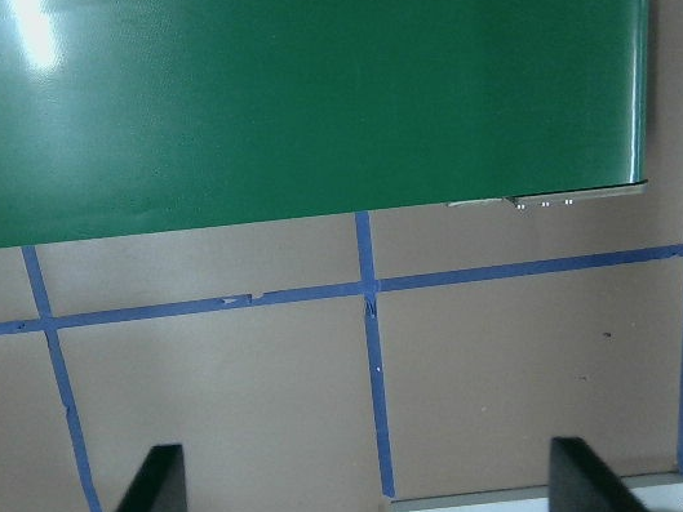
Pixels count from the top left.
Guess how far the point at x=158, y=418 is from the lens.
Somewhere near 479 millimeters.
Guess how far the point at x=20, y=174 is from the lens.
Somewhere near 348 millimeters.
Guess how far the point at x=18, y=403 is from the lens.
Somewhere near 472 millimeters.
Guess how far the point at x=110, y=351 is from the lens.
Somewhere near 460 millimeters.
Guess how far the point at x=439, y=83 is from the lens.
Somewhere near 339 millimeters.
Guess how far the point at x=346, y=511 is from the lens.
Somewhere near 510 millimeters.
